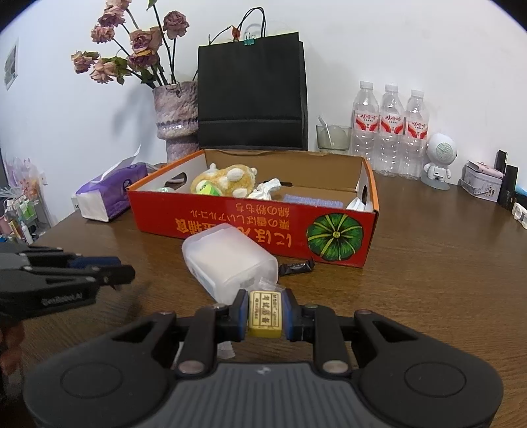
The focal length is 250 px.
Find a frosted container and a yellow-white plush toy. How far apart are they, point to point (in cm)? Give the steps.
Frosted container: pixel (226, 260), depth ≈ 22.0 cm
Yellow-white plush toy: pixel (236, 180), depth ≈ 35.2 cm
Difference in the image plane ≈ 10.5 cm
Depth difference = 35.2 − 22.0 = 13.2 cm
Distance = √(difference in the image plane² + depth difference²) = √(10.5² + 13.2²) = 16.9 cm
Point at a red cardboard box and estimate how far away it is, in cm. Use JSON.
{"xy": [330, 235], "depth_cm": 24.4}
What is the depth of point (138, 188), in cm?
32.8
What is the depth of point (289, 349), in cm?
18.0
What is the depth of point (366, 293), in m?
0.225
